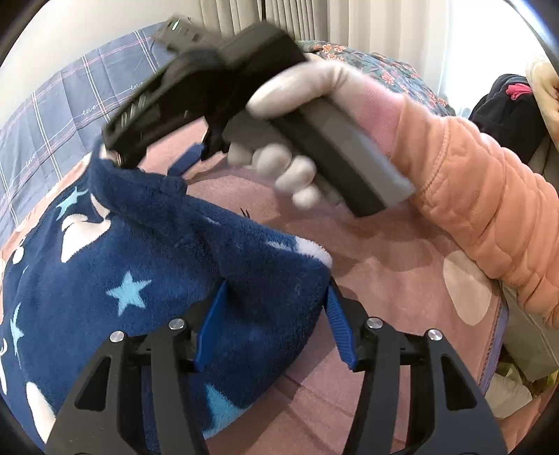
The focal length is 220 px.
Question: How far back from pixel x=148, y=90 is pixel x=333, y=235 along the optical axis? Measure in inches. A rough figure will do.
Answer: approximately 3 inches

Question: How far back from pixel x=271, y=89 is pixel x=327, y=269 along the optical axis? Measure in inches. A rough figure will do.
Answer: approximately 1 inch

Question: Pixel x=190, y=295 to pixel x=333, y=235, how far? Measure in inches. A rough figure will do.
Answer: approximately 4 inches

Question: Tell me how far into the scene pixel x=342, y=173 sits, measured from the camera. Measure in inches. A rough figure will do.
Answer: approximately 4 inches

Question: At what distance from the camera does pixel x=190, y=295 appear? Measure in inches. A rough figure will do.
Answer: approximately 4 inches

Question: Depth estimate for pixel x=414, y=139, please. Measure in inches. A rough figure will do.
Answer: approximately 4 inches

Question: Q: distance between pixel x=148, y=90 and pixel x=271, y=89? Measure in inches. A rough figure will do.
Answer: approximately 3 inches

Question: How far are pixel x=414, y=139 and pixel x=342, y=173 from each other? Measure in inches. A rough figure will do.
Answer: approximately 2 inches

